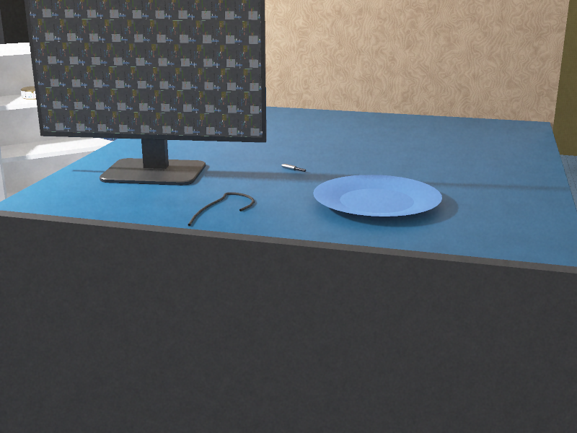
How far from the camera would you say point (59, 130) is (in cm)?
173.3

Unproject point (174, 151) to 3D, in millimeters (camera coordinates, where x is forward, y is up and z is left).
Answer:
(1927, 169, 297)

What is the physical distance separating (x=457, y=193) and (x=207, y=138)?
57.4 cm

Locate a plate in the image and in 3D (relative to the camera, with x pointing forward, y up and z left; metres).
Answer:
(377, 195), at (1.581, 0.044, -0.190)

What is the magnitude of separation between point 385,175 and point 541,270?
0.821 metres

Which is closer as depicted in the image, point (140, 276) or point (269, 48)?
point (140, 276)

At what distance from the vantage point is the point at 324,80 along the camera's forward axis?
235.7 cm

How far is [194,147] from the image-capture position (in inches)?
77.16

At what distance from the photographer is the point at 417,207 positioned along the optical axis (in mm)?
1497

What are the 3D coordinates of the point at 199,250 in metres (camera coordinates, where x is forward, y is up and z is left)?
(0.972, -0.045, 0.117)

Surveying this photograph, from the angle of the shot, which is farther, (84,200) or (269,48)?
(269,48)

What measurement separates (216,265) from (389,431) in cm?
32.2

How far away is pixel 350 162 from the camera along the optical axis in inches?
71.97

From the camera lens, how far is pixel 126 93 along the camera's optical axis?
168.3cm

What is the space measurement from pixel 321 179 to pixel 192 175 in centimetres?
29.4

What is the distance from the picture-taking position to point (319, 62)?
2.342 meters

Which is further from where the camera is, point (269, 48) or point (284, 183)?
point (269, 48)

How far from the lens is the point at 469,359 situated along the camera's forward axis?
928 millimetres
